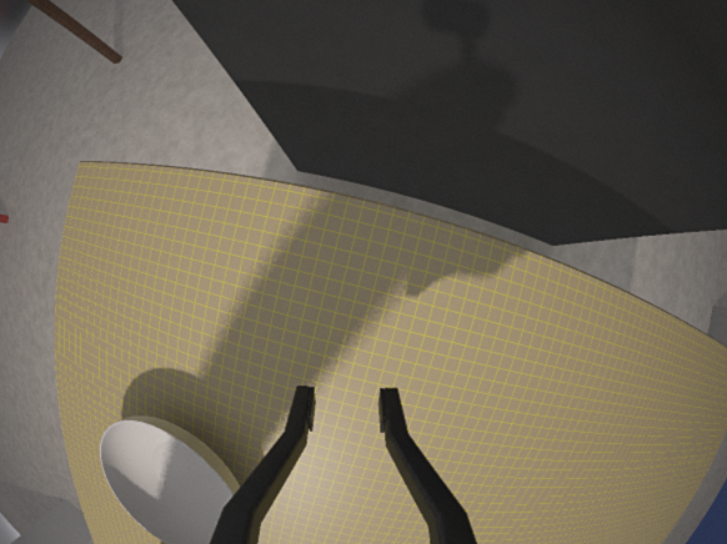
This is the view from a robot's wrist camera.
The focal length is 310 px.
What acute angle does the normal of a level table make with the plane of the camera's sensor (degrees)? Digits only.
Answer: 90
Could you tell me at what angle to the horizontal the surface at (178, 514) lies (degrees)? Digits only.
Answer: 29
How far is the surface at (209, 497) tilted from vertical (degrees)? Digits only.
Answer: 88
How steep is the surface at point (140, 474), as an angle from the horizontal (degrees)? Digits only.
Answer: 28
